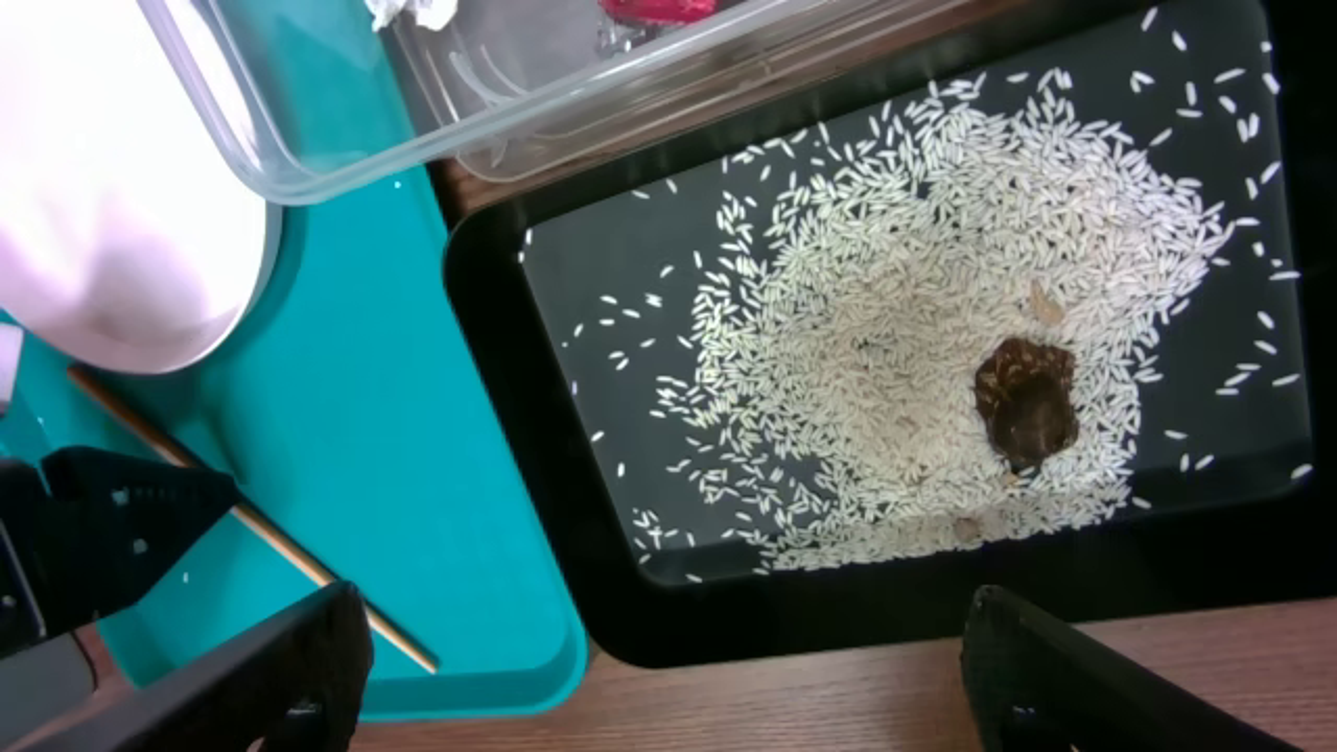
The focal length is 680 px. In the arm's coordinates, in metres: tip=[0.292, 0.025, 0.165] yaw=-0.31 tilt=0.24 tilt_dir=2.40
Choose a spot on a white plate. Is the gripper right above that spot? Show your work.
White plate: at (136, 228)
Where the gripper would land: (766, 325)
Gap right in the picture ≈ -0.283 m
Gap up in the picture ≈ 0.026 m
Picture right, in the arm's axes = (cos(yaw), sin(yaw)) = (cos(-0.31), sin(-0.31)) = (0.952, -0.305)
Picture up, in the arm's axes = (-sin(yaw), cos(yaw)) = (0.305, 0.952)
Move = gap right · picture right + gap up · picture up = -0.283 · (0.952, -0.305) + 0.026 · (0.305, 0.952) = (-0.261, 0.111) m
Target = tip + move = (0.292, 0.025) + (-0.261, 0.111) = (0.031, 0.136) m
Distance to move = √((-0.261)² + 0.111²) = 0.284 m
Lined up (within 0.02 m)? 0.284 ≥ 0.02, so no
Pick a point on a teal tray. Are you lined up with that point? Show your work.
Teal tray: at (337, 408)
Where the gripper would land: (766, 325)
Gap right in the picture ≈ -0.195 m
Gap up in the picture ≈ -0.054 m
Picture right, in the arm's axes = (cos(yaw), sin(yaw)) = (cos(-0.31), sin(-0.31)) = (0.952, -0.305)
Picture up, in the arm's axes = (-sin(yaw), cos(yaw)) = (0.305, 0.952)
Move = gap right · picture right + gap up · picture up = -0.195 · (0.952, -0.305) + (-0.054) · (0.305, 0.952) = (-0.202, 0.008) m
Target = tip + move = (0.292, 0.025) + (-0.202, 0.008) = (0.090, 0.033) m
Distance to move = √((-0.202)² + 0.008²) = 0.202 m
Lined up (within 0.02 m)? 0.202 ≥ 0.02, so no
